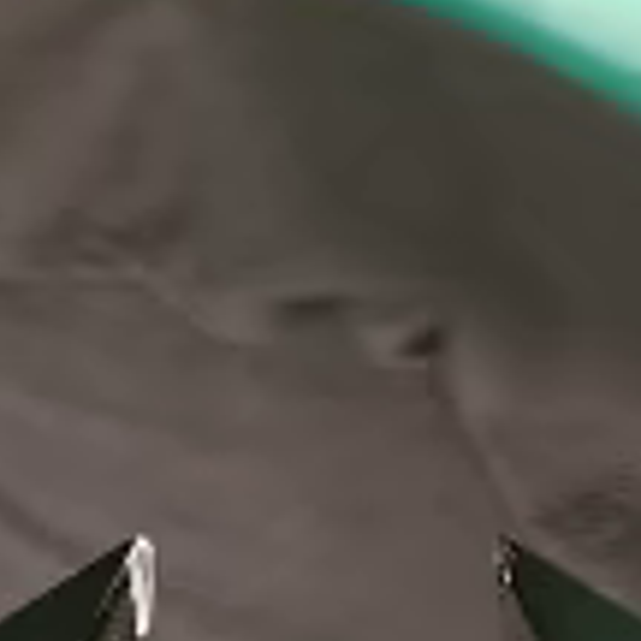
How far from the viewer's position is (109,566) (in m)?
0.155

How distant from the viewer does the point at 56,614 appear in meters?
0.138

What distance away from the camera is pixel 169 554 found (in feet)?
1.092

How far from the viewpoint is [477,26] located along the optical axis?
285 mm

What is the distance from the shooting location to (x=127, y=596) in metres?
0.147
